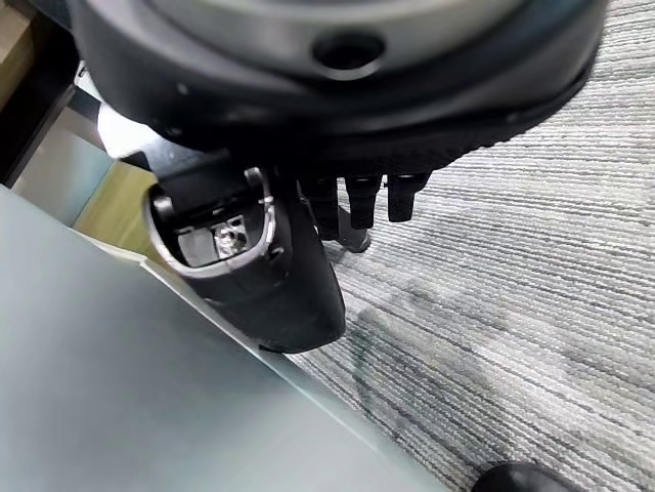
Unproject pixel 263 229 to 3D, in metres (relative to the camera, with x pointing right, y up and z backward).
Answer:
(-0.013, 0.006, -0.067)

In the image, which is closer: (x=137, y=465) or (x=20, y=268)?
(x=137, y=465)

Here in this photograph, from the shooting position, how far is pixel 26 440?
0.061 m

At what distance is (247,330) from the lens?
10.2 centimetres

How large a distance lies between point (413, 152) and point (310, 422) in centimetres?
9.3

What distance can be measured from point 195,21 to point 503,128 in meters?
0.051

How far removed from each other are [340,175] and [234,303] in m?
0.040

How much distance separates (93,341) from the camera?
0.298ft

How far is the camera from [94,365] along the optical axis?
8.4 centimetres

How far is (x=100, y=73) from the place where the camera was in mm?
52

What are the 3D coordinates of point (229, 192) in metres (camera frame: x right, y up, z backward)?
(-0.021, 0.014, -0.067)

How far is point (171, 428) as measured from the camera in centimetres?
8.0

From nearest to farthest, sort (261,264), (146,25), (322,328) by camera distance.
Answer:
(146,25)
(261,264)
(322,328)

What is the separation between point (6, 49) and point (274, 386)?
22.5 cm

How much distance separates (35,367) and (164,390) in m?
0.030

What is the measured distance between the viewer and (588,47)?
47 millimetres

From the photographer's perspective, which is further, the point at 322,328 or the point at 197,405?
the point at 322,328

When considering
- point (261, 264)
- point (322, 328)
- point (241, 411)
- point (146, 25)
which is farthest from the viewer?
point (322, 328)

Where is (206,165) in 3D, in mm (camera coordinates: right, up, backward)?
(-26, 19, -66)

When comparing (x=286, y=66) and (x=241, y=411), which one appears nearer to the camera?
(x=286, y=66)

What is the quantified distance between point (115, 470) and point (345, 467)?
63mm

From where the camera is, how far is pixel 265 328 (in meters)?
0.105

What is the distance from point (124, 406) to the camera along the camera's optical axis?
79mm
